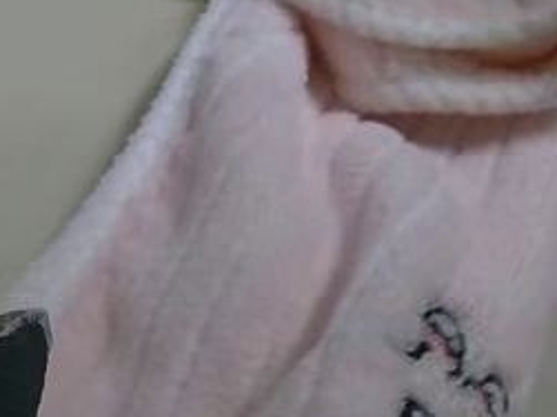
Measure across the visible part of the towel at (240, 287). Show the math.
True size ≈ 10.1 cm
Opposite edges: (68, 227), (528, 388)
Apparent size = √((528 − 68)² + (388 − 227)²) = 487 px
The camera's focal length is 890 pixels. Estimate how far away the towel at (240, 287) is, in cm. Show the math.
Distance from the camera = focal length × true size / apparent size = 890 × 10.1 / 487 = 18.5 cm
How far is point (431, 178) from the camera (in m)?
0.203
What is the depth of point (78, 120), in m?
0.230
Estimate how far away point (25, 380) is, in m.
0.094
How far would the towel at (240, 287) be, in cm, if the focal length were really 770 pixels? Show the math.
Distance from the camera = focal length × true size / apparent size = 770 × 10.1 / 487 = 16.0 cm
